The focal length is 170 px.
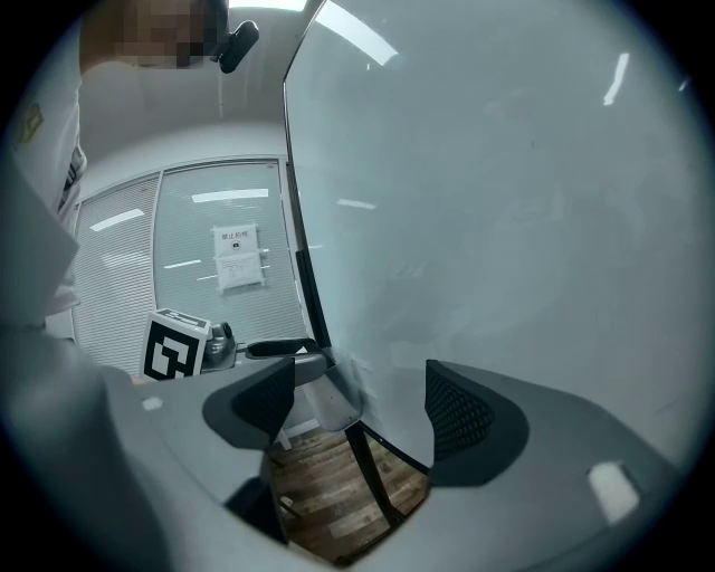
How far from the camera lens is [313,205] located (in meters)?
0.228

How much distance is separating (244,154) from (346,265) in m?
1.781

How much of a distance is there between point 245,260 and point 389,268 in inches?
50.45

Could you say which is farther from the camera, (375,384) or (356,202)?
(375,384)

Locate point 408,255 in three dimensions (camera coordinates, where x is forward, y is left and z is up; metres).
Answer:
(0.117, -0.036, 0.021)

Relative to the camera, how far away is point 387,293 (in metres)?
0.143

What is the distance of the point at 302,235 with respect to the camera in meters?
0.279

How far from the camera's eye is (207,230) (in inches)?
38.17

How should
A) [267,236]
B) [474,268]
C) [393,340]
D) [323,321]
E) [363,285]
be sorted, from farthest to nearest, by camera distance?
[267,236]
[323,321]
[363,285]
[393,340]
[474,268]

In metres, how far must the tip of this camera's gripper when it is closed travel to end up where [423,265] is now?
0.083

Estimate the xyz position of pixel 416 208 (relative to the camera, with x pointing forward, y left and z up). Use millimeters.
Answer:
(104, -39, 50)

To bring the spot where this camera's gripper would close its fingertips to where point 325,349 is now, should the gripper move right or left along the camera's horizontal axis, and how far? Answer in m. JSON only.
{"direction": "left", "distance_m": 0.042}

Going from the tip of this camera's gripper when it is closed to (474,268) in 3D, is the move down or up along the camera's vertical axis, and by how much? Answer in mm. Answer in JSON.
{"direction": "up", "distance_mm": 61}

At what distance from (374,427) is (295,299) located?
114.9cm

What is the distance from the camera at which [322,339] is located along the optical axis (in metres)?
0.277

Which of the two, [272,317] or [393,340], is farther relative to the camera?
[272,317]

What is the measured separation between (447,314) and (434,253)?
0.040 metres

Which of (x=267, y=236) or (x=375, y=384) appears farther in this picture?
(x=267, y=236)

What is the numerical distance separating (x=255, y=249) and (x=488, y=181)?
4.477 ft

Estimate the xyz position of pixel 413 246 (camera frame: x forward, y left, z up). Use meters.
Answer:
(0.112, -0.039, 0.026)

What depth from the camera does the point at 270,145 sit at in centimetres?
123.8

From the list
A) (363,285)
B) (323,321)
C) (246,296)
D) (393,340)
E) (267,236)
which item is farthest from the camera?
(267,236)

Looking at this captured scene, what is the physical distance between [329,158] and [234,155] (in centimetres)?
169.8

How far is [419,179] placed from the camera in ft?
0.316

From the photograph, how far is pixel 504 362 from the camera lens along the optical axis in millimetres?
73

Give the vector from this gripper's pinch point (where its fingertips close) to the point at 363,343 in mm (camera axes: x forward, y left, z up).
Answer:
(82, -13, -16)

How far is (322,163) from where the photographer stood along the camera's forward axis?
0.620 ft
